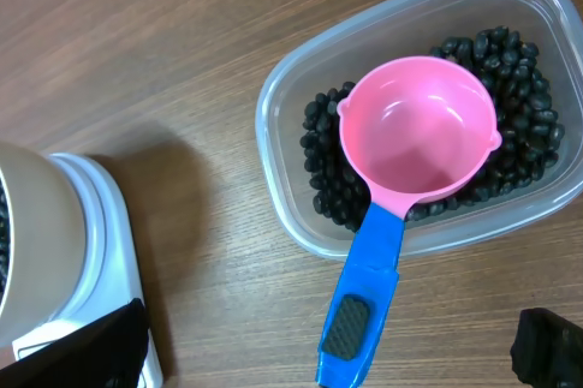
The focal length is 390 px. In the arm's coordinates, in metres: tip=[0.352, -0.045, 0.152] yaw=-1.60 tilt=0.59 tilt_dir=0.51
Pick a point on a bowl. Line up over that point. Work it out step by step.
Bowl: at (43, 202)
Going straight down, the gripper lands at: (397, 275)
Offset right in the image ≈ -0.246 m
Offset up in the image ≈ 0.032 m
Image right, in the arm's axes = (cos(yaw), sin(yaw)) = (cos(-1.60), sin(-1.60)) = (-0.029, -1.000)
Image up, in the arm's axes = (-sin(yaw), cos(yaw)) = (1.000, -0.029)
Move = offset right × image right + offset up × image up = -0.246 × (-0.029, -1.000) + 0.032 × (1.000, -0.029) = (0.039, 0.245) m
New position = tip + move = (0.352, -0.045) + (0.039, 0.245) = (0.391, 0.200) m
Length of the move = √(0.039² + 0.245²) = 0.248 m
Lined up before moving (within 0.02 m)? 0.248 ≥ 0.02, so no
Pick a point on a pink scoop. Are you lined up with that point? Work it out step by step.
Pink scoop: at (417, 127)
Going straight down, the gripper lands at: (397, 275)
Offset right in the image ≈ 0.003 m
Offset up in the image ≈ 0.074 m
Image right, in the arm's axes = (cos(yaw), sin(yaw)) = (cos(-1.60), sin(-1.60)) = (-0.029, -1.000)
Image up, in the arm's axes = (-sin(yaw), cos(yaw)) = (1.000, -0.029)
Move = offset right × image right + offset up × image up = 0.003 × (-0.029, -1.000) + 0.074 × (1.000, -0.029) = (0.074, -0.005) m
New position = tip + move = (0.352, -0.045) + (0.074, -0.005) = (0.426, -0.050) m
Length of the move = √(0.074² + (-0.005)²) = 0.074 m
Lined up (within 0.02 m)? 0.074 ≥ 0.02, so no
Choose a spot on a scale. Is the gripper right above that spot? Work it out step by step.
Scale: at (107, 287)
Going straight down, the gripper lands at: (397, 275)
Offset right in the image ≈ -0.249 m
Offset up in the image ≈ -0.036 m
Image right, in the arm's axes = (cos(yaw), sin(yaw)) = (cos(-1.60), sin(-1.60)) = (-0.029, -1.000)
Image up, in the arm's axes = (-sin(yaw), cos(yaw)) = (1.000, -0.029)
Move = offset right × image right + offset up × image up = -0.249 × (-0.029, -1.000) + (-0.036) × (1.000, -0.029) = (-0.029, 0.250) m
New position = tip + move = (0.352, -0.045) + (-0.029, 0.250) = (0.323, 0.205) m
Length of the move = √((-0.029)² + 0.250²) = 0.252 m
Lined up (within 0.02 m)? 0.252 ≥ 0.02, so no
